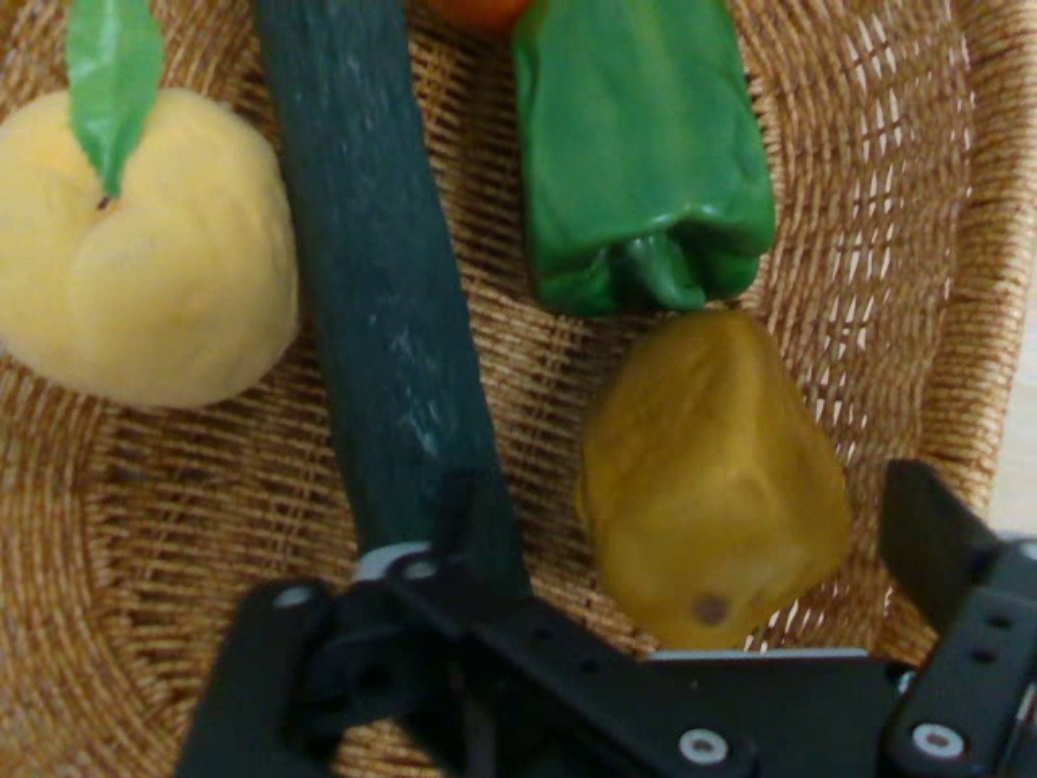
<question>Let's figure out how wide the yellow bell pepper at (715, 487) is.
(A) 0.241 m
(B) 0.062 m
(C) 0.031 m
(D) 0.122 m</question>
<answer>B</answer>
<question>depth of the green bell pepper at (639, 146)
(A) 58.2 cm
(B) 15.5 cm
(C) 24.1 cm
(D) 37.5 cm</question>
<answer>C</answer>
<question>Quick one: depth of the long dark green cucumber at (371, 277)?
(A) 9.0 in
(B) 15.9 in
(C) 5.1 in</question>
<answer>A</answer>
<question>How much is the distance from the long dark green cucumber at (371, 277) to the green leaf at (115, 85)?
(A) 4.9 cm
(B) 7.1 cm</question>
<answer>B</answer>
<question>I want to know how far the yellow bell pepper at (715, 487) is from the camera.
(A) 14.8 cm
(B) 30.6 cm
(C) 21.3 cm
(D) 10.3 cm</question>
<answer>C</answer>
